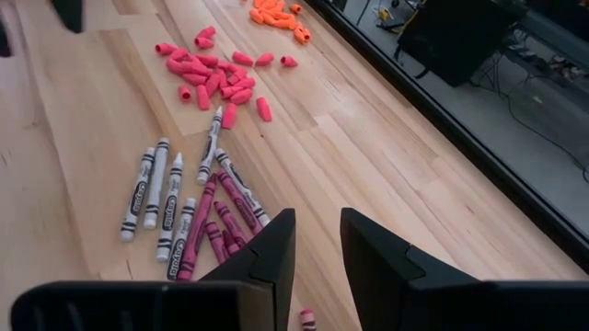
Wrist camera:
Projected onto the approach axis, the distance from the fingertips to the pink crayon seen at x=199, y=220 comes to 10 cm.
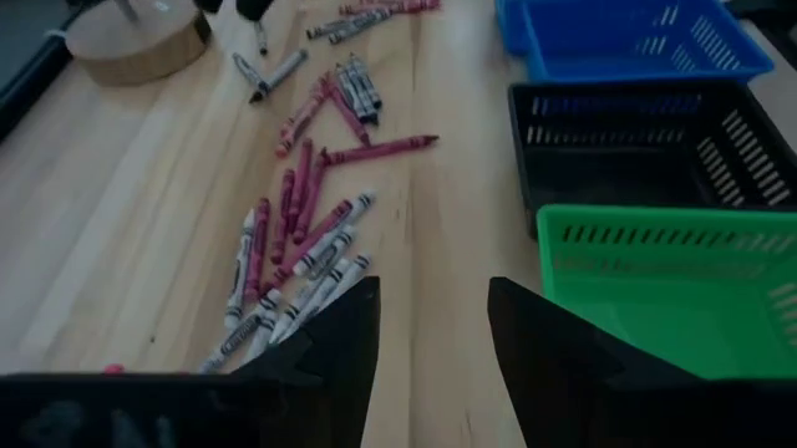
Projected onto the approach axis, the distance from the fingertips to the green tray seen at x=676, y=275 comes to 12 cm.
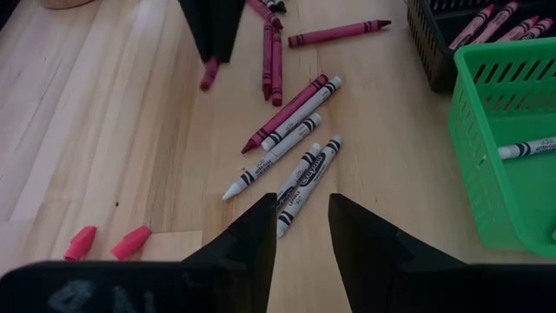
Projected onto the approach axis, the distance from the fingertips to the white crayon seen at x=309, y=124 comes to 11 cm.
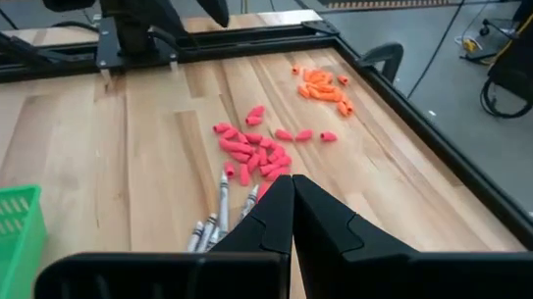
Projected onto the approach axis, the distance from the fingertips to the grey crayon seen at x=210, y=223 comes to 17 cm.
